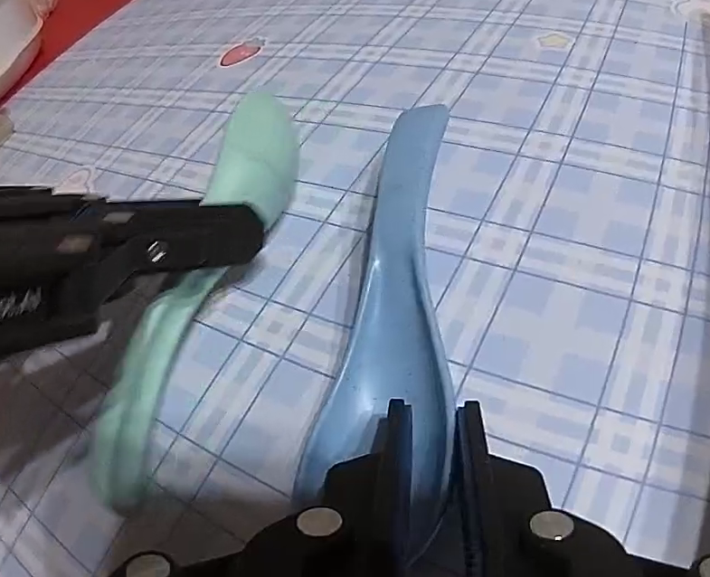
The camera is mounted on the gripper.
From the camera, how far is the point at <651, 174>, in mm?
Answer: The camera is 167 millimeters from the point at <651, 174>.
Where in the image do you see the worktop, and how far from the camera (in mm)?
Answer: <567, 108>, 199 millimeters
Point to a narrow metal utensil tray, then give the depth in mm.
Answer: No narrow metal utensil tray in view, so I can't say.
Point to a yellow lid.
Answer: This photo doesn't show any yellow lid.
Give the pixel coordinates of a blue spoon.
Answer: <395, 288>
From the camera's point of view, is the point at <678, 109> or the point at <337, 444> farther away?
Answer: Looks like the point at <678, 109>.
